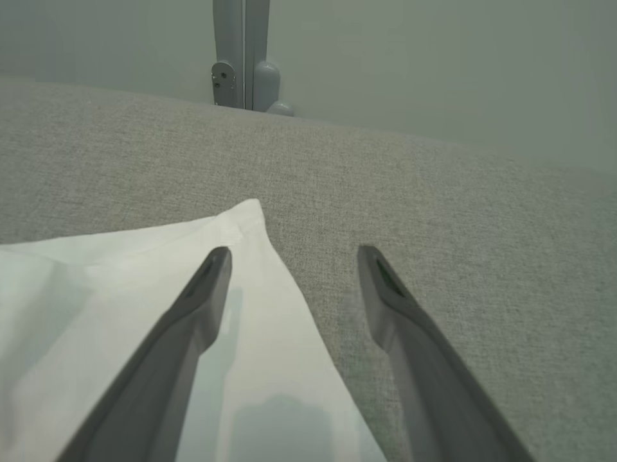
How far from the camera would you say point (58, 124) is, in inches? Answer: About 6.2 inches.
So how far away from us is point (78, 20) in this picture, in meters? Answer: Close to 0.375 meters.
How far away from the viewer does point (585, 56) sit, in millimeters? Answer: 386 millimeters.
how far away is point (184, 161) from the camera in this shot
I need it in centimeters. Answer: Around 15.7 centimeters.
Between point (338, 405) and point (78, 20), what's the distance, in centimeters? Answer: Approximately 52.9 centimeters.
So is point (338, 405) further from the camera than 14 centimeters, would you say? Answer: Nope.
